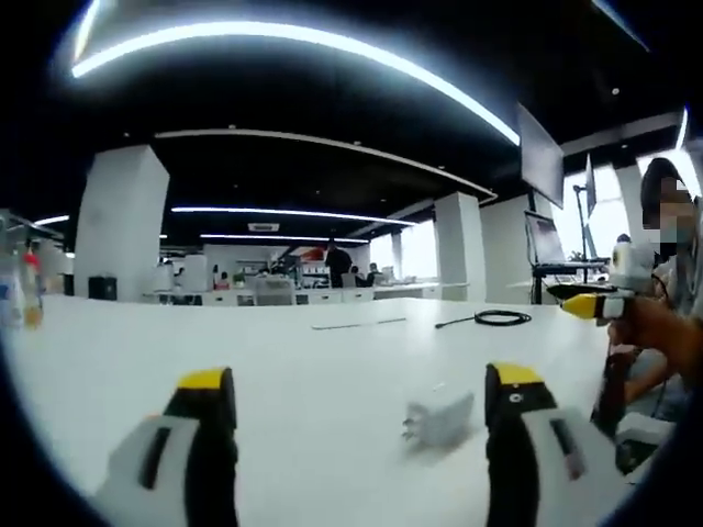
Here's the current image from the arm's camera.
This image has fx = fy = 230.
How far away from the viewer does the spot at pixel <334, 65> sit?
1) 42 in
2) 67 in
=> 2
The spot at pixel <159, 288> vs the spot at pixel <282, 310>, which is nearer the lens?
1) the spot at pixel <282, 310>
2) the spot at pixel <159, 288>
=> 1
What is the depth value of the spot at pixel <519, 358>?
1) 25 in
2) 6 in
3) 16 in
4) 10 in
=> 4
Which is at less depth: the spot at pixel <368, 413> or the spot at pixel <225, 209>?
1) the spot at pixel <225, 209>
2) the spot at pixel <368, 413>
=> 2
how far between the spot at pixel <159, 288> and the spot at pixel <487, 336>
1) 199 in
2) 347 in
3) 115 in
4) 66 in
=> 3
